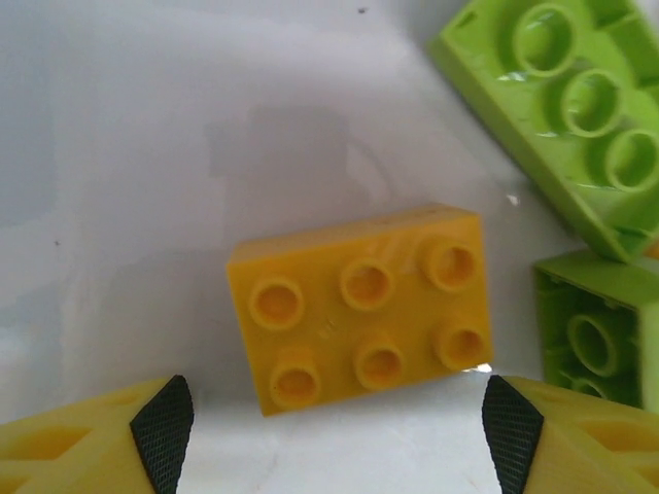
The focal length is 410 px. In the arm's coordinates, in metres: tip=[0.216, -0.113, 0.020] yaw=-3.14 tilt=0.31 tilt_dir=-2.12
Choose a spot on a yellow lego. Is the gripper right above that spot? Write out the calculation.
Yellow lego: pixel (353, 309)
Where the gripper would land: (333, 384)
Error right in the picture: about 0.001 m
Error up in the picture: about 0.026 m
Picture right, in the arm's axes = (cos(yaw), sin(yaw)) = (cos(-3.14), sin(-3.14)) = (-1.000, -0.002)
Picture up, in the arm's axes = (-sin(yaw), cos(yaw)) = (0.002, -1.000)
Move = error right * picture right + error up * picture up = 0.001 * (-1.000, -0.002) + 0.026 * (0.002, -1.000) = (-0.001, -0.026) m
New position = tip + move = (0.216, -0.113) + (-0.001, -0.026) = (0.215, -0.139) m
Length of the move = sqrt((-0.001)^2 + (-0.026)^2) = 0.026 m
Lined up (within 0.02 m)? 0.026 >= 0.02, so no
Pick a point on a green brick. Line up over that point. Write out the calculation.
Green brick: pixel (559, 74)
Where the gripper would land: (333, 384)
Error right in the picture: about 0.045 m
Error up in the picture: about 0.070 m
Picture right, in the arm's axes = (cos(yaw), sin(yaw)) = (cos(-3.14), sin(-3.14)) = (-1.000, -0.002)
Picture up, in the arm's axes = (-sin(yaw), cos(yaw)) = (0.002, -1.000)
Move = error right * picture right + error up * picture up = 0.045 * (-1.000, -0.002) + 0.070 * (0.002, -1.000) = (-0.045, -0.070) m
New position = tip + move = (0.216, -0.113) + (-0.045, -0.070) = (0.171, -0.183) m
Length of the move = sqrt((-0.045)^2 + (-0.070)^2) = 0.083 m
Lined up before moving (within 0.02 m)? 0.083 >= 0.02, so no
